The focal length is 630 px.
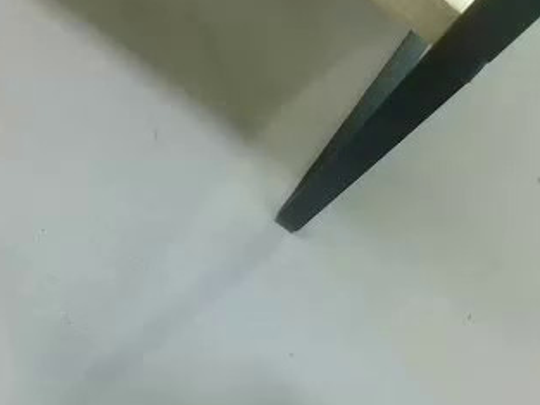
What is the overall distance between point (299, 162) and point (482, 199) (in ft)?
0.314

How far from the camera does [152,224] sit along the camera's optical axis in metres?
0.260

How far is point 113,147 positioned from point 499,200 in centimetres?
18.9

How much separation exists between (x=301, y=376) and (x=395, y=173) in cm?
10.5

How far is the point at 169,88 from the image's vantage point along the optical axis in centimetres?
27.7

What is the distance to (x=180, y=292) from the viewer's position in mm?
255

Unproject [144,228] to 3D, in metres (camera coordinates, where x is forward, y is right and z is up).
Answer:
(0.259, -0.053, -0.011)

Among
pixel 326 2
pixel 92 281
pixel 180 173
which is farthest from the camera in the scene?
pixel 326 2

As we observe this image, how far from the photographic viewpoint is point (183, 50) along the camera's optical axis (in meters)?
0.283

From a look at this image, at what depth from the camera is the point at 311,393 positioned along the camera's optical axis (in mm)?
257

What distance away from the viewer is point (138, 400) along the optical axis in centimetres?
24.0

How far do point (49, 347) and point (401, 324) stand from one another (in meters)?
0.154

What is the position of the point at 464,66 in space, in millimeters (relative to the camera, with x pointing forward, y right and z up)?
(128, 42, 29)

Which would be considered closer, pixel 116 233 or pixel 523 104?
pixel 116 233

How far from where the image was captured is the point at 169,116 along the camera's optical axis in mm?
274

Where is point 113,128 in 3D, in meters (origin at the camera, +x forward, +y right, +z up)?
(0.266, -0.068, 0.033)

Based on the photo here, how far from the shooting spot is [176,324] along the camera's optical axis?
25.2cm

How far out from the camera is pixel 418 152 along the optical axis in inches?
11.70

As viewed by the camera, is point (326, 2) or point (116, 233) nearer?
point (116, 233)

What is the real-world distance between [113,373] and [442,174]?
0.587 ft

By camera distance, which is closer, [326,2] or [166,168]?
[166,168]

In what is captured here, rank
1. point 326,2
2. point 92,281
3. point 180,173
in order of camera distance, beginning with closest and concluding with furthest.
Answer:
point 92,281
point 180,173
point 326,2

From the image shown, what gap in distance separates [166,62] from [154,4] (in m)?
0.033
